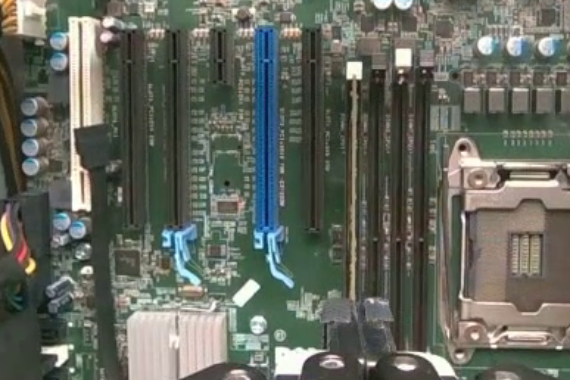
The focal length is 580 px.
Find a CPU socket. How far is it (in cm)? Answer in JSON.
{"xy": [533, 233], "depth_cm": 26.0}
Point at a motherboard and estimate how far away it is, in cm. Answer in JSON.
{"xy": [343, 117], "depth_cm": 26.4}
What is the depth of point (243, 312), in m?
0.272
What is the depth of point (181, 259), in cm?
26.0
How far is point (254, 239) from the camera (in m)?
0.269
